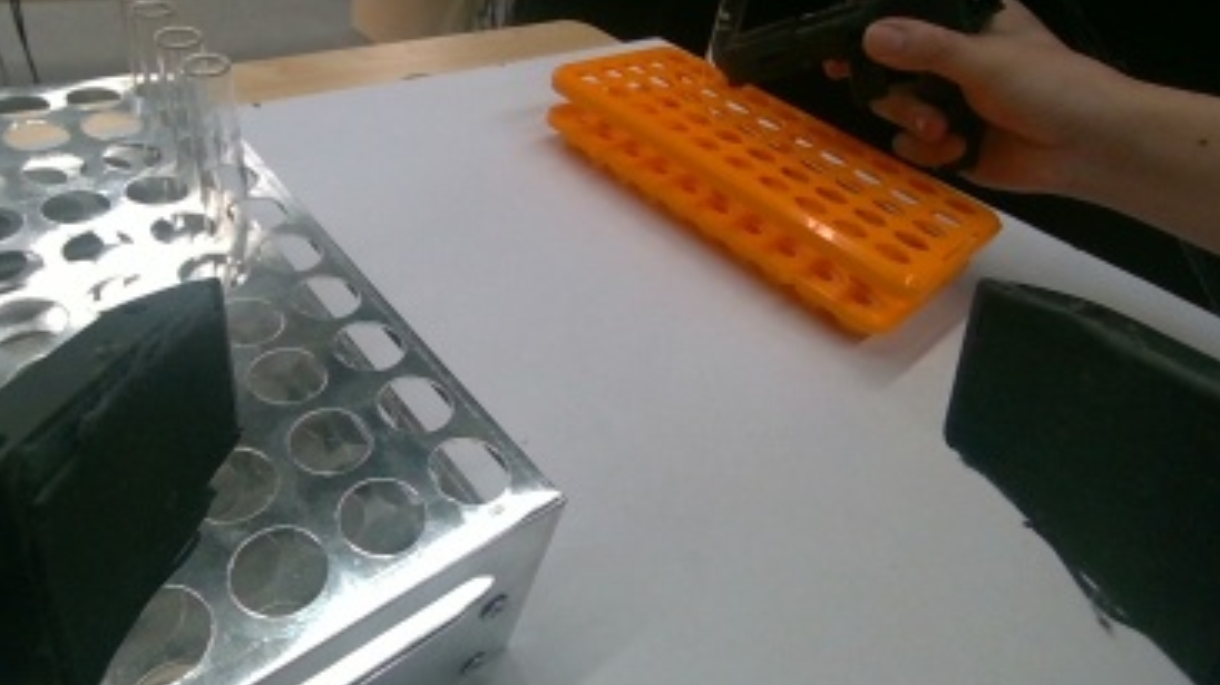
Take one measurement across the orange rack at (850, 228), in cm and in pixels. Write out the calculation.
Physical size ≈ 24.5 cm
Opposite edges: (558, 68), (944, 282)
Size in the image = √((944 − 558)² + (282 − 68)²) = 441 px
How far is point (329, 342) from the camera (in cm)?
19.4
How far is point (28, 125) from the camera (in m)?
0.25
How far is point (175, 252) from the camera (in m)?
0.21
